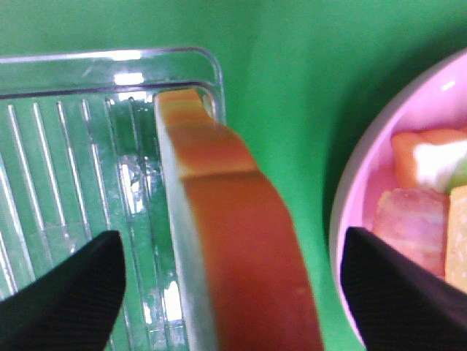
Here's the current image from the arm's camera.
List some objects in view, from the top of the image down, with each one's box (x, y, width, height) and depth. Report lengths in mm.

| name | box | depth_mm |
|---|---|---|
| clear plastic container | [0, 48, 225, 303] | 180 |
| pink bowl | [329, 50, 138, 291] | 185 |
| pink toy food | [373, 188, 76, 89] | 185 |

